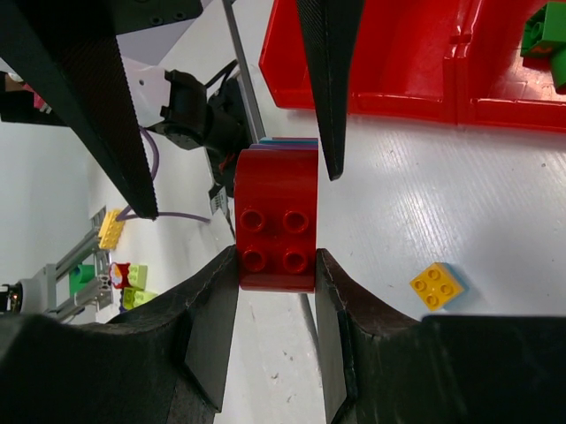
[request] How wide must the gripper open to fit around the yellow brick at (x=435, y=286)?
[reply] About 0.034 metres.
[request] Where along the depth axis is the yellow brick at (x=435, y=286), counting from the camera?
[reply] About 0.305 metres.
